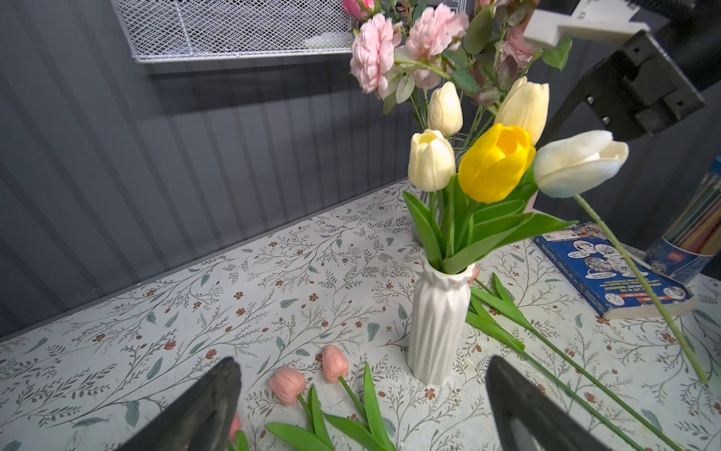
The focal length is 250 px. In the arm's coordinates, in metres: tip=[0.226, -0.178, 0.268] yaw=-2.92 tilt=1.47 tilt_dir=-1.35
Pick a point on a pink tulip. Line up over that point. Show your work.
Pink tulip: at (286, 382)
Spot straight below the gripper: below the picture
Gap right in the picture ≈ -0.105 m
Gap up in the picture ≈ 0.115 m
Picture right, in the arm's axes = (cos(yaw), sin(yaw)) = (cos(-2.92), sin(-2.92)) = (-0.976, -0.220)
Picture up, in the arm's axes = (-sin(yaw), cos(yaw)) = (0.220, -0.976)
Move = gap right × picture right + gap up × picture up = -0.105 × (-0.976, -0.220) + 0.115 × (0.220, -0.976) = (0.128, -0.089) m
Target = tip + move = (0.226, -0.178) + (0.128, -0.089) = (0.354, -0.267) m
Distance to move = √(0.128² + (-0.089)²) = 0.156 m
Already lined up (within 0.02 m)? 0.156 ≥ 0.02, so no
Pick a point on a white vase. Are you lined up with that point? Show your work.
White vase: at (441, 292)
Spot straight below the gripper: below the picture
Gap right in the picture ≈ 0.077 m
Gap up in the picture ≈ 0.127 m
Picture right, in the arm's axes = (cos(yaw), sin(yaw)) = (cos(-2.92), sin(-2.92)) = (-0.976, -0.220)
Picture up, in the arm's axes = (-sin(yaw), cos(yaw)) = (0.220, -0.976)
Move = gap right × picture right + gap up × picture up = 0.077 × (-0.976, -0.220) + 0.127 × (0.220, -0.976) = (-0.047, -0.141) m
Target = tip + move = (0.226, -0.178) + (-0.047, -0.141) = (0.179, -0.319) m
Distance to move = √((-0.047)² + (-0.141)²) = 0.149 m
Lined up (within 0.02 m)? 0.149 ≥ 0.02, so no
